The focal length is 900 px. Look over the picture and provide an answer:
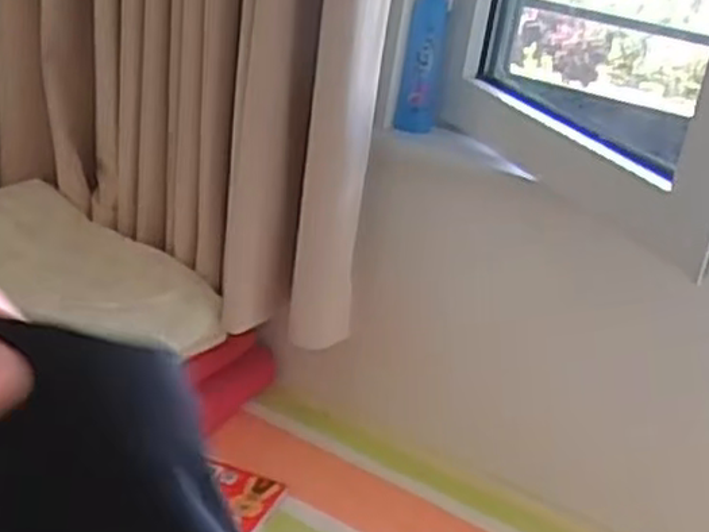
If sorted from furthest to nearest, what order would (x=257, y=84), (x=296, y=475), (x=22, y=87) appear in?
(x=22, y=87) > (x=296, y=475) > (x=257, y=84)

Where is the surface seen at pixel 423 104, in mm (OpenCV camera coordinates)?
(96, -225, 1258)

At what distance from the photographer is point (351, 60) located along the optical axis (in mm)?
1076

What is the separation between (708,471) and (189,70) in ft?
2.857

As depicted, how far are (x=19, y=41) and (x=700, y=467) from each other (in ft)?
3.874

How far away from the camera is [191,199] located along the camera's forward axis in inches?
50.06

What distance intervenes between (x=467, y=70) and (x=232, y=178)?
13.80 inches

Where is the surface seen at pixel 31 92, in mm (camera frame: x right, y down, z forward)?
(-516, -277, 1445)

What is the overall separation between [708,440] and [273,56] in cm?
75.2

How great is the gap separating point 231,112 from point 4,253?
1.533 ft

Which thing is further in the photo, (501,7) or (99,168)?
(99,168)

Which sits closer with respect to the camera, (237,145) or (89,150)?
(237,145)

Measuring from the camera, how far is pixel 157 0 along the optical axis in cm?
121.6

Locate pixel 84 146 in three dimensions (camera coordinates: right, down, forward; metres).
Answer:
(-0.414, -0.183, 1.385)

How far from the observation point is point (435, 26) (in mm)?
1215

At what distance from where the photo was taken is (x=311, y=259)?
1.190 meters

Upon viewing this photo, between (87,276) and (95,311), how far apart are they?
7.2 centimetres

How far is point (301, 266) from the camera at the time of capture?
1199 mm

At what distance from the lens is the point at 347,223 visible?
1.178 metres

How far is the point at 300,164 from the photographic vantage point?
1.151 meters

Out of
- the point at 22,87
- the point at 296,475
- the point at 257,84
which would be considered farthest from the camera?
the point at 22,87

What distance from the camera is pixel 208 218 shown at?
1258 millimetres

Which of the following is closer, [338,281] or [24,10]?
[338,281]
